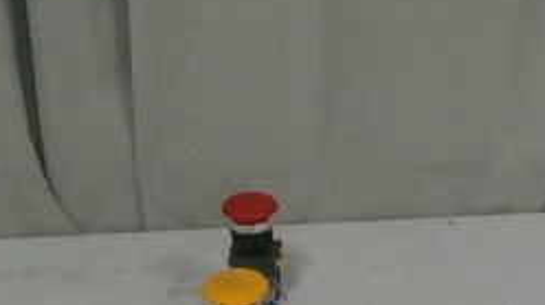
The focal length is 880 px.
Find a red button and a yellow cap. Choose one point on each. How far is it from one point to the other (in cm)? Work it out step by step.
Red button: at (249, 209), depth ≈ 58.4 cm
Yellow cap: at (238, 288), depth ≈ 49.5 cm
Difference across the image ≈ 5.1 cm
Depth difference = 58.4 - 49.5 = 8.9 cm
Total distance = √(difference across the image² + depth difference²) = √(5.1² + 8.9²) = 10.3 cm
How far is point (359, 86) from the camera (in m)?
0.645
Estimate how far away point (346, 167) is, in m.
0.687
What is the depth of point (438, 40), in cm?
62.7
